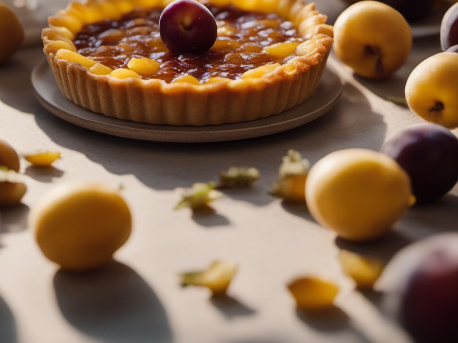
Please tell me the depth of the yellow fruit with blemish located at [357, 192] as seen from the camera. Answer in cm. 57.2
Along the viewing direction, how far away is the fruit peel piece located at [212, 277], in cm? 55.4
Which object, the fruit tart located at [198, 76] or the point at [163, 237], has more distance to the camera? fruit tart located at [198, 76]
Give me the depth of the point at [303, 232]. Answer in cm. 59.9
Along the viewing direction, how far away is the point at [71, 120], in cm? 70.1
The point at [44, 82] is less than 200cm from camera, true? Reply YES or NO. YES.
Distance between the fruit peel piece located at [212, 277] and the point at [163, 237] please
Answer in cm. 4.9
